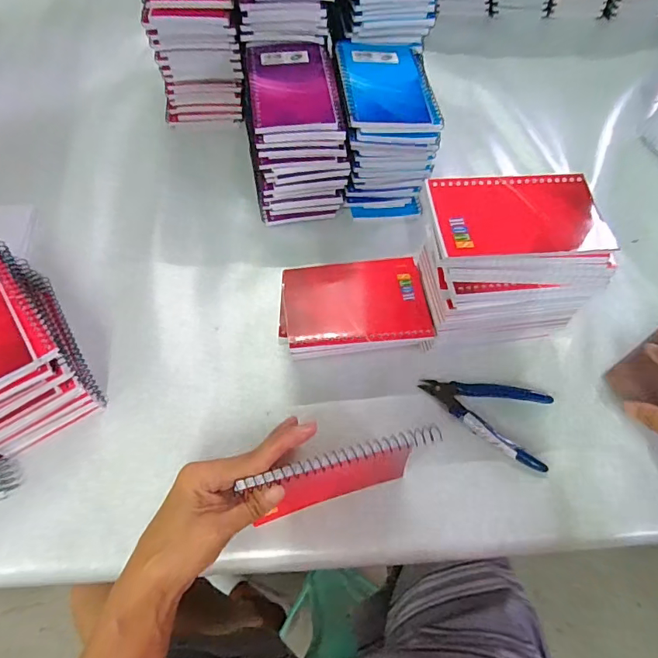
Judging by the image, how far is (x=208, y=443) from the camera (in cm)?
39.7

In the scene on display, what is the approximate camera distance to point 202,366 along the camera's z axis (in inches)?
16.91

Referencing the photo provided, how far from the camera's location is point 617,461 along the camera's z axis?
0.404 m

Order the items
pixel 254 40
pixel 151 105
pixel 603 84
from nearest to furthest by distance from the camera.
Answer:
pixel 254 40
pixel 151 105
pixel 603 84

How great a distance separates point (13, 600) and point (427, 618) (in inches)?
46.31

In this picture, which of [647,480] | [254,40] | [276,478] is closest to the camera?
[276,478]

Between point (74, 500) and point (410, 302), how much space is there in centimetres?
33.3

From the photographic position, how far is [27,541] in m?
0.352

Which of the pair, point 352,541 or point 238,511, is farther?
point 352,541

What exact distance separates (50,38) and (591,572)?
60.46 inches

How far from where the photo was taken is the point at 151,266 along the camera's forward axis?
490mm

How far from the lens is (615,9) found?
29.38 inches

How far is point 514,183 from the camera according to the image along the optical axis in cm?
36.5

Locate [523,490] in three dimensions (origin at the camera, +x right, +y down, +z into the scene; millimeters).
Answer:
(167, 138, 388)

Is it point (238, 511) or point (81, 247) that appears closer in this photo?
point (238, 511)

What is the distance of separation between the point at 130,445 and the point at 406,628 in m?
0.347

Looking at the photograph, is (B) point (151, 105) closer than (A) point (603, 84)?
Yes

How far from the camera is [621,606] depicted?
102.3 centimetres

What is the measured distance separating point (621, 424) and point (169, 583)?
15.88 inches

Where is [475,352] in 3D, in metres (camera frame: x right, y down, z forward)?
(0.145, 0.024, 0.450)

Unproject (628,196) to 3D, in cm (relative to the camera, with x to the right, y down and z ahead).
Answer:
(37.6, -16.6, 56.7)

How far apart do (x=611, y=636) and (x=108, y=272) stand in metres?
1.276

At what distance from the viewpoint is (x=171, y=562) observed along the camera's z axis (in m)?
0.290
